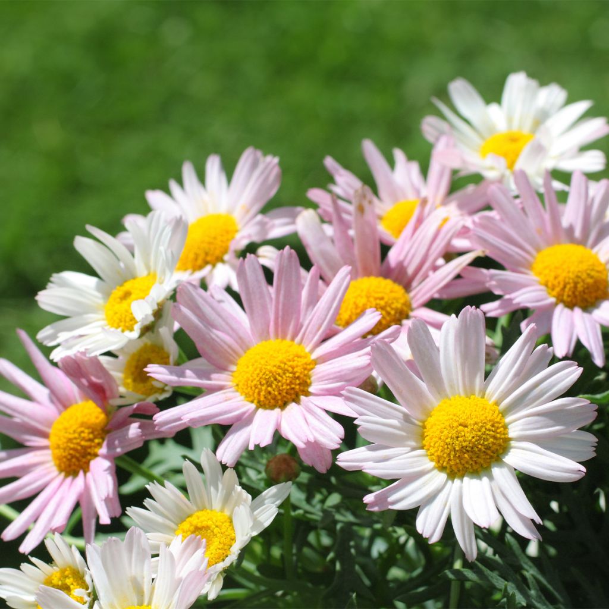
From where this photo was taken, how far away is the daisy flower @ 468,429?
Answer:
24.8 cm
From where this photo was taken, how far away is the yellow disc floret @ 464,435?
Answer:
24.8 cm
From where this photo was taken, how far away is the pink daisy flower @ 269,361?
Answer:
26.9 cm
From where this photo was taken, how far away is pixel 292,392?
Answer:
26.6 cm
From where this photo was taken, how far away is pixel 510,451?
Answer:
24.8 cm
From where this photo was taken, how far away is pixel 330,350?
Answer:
26.7 cm
